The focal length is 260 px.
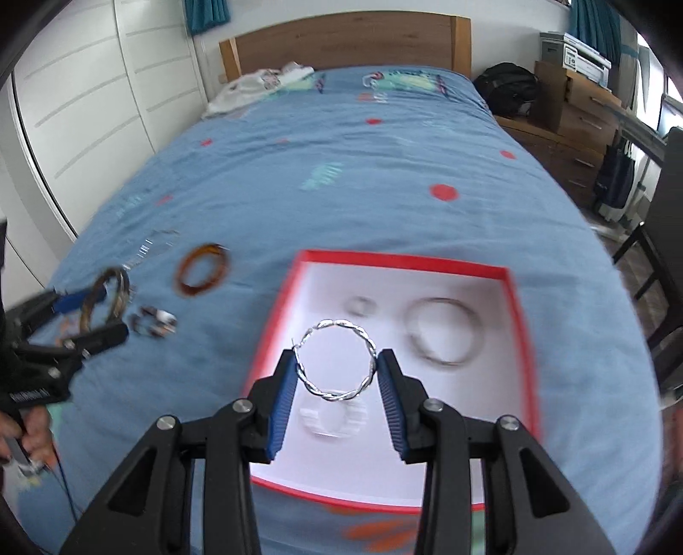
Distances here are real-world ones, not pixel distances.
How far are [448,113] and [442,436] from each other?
3.010 ft

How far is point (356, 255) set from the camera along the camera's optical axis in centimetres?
24.3

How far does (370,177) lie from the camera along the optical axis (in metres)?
0.399

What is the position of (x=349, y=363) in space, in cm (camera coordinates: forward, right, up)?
(21.4, 1.0, -6.3)

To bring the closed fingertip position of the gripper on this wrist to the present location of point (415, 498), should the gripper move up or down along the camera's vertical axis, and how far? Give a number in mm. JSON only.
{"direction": "down", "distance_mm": 114}

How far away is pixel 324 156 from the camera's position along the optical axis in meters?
0.465

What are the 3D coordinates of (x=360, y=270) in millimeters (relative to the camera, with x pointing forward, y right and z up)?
(254, 22, 16)

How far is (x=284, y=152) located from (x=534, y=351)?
557 millimetres

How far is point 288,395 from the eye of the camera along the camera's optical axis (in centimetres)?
9.6

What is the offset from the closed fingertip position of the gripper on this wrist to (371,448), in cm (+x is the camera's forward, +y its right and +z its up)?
(3.8, 2.4, -8.3)

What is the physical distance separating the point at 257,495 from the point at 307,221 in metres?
0.308

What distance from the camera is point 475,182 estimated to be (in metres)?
0.373

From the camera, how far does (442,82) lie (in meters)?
0.841

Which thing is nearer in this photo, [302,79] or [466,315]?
[466,315]

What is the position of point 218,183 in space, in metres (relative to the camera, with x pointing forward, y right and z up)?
(0.450, -0.234, 0.204)

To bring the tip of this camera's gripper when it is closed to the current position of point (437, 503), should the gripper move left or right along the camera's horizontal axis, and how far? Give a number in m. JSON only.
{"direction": "right", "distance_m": 0.021}

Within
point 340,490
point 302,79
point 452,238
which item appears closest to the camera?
point 340,490

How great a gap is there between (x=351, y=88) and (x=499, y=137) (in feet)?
2.320

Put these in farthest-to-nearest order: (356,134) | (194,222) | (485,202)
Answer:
(356,134), (194,222), (485,202)

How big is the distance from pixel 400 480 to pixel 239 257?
28.6 cm

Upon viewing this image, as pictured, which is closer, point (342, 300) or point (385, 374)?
point (385, 374)

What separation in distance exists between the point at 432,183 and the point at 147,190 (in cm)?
68.7

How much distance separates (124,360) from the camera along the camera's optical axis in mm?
232

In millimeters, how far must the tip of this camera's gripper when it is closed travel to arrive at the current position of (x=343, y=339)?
100

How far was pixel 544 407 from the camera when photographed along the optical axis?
151mm

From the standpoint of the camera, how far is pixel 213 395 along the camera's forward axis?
198mm

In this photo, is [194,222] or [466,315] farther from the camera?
[194,222]
